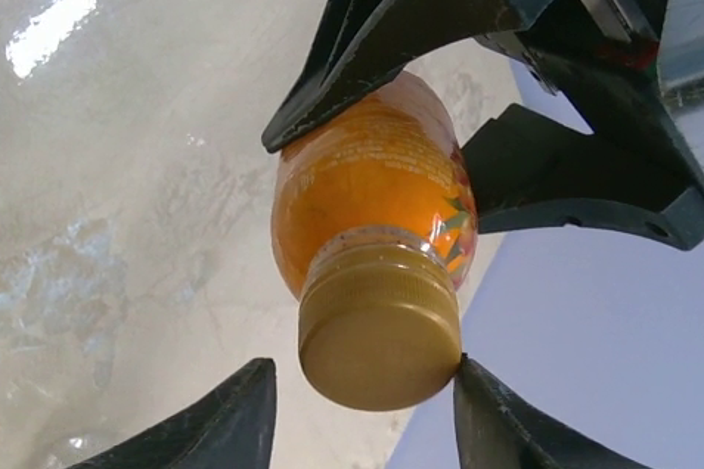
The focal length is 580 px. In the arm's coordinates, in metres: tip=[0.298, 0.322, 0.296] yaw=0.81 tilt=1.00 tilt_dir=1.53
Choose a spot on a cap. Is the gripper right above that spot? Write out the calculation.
Cap: pixel (378, 339)
Where the gripper would land: (362, 370)
Gap right in the picture ≈ -0.008 m, ignoring height (the point only appears right of the landing spot because of the viewpoint)
Gap up in the picture ≈ 0.013 m
Picture right, in the arm's axes = (cos(yaw), sin(yaw)) = (cos(0.81), sin(0.81)) = (0.689, 0.724)
Picture up, in the arm's axes = (-sin(yaw), cos(yaw)) = (-0.724, 0.689)
Move = gap right * picture right + gap up * picture up = -0.008 * (0.689, 0.724) + 0.013 * (-0.724, 0.689) = (-0.015, 0.003) m
New position = tip + move = (0.298, 0.322) + (-0.015, 0.003) = (0.283, 0.325) m
Distance to move = sqrt((-0.015)^2 + 0.003^2) = 0.015 m
Lined up (within 0.02 m)? 0.015 < 0.02, so yes
